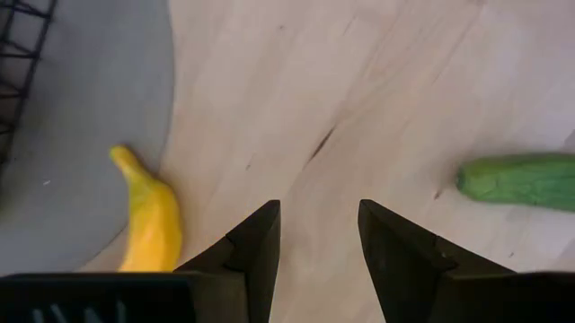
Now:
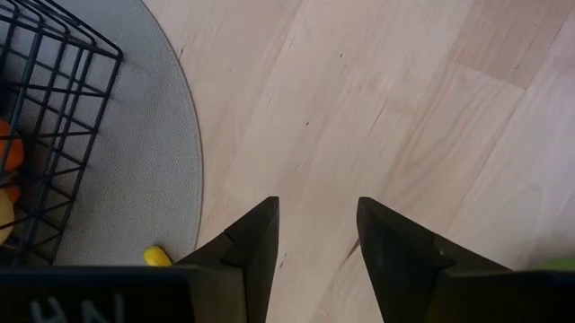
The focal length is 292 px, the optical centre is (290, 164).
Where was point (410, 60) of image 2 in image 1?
out of view
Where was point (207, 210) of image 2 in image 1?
[178, 108]
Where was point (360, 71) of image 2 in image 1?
out of view
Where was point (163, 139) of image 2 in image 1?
[131, 30]
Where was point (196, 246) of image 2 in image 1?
[166, 143]
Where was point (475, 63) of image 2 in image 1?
out of view
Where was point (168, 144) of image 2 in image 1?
[137, 35]
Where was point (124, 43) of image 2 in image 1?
out of view
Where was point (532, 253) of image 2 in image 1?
[463, 156]
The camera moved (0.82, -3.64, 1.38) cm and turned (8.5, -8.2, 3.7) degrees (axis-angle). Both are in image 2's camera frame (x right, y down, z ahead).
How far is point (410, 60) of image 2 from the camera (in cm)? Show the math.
Match in image 1: out of view, so can't triangulate
Depth by eye ≈ 17.4 cm
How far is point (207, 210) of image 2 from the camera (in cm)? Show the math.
Match in image 1: (178, 108)
Lens distortion: small
Without the rotation = (178, 108) rotated by (-8.5, 8.2, -3.7) degrees = (223, 159)
Shift in y = 159 - 210 = -51 px
Pixels from centre = 159 - 164 = -5 px
Depth = (focal length * move down - pixels from centre * move ahead) / shift = (292 * (-3.64) - (-5) * 1.38) / (-51) = (-1062.88 - (-6.9)) / (-51) = -1055.98 / (-51) = 20.7 cm
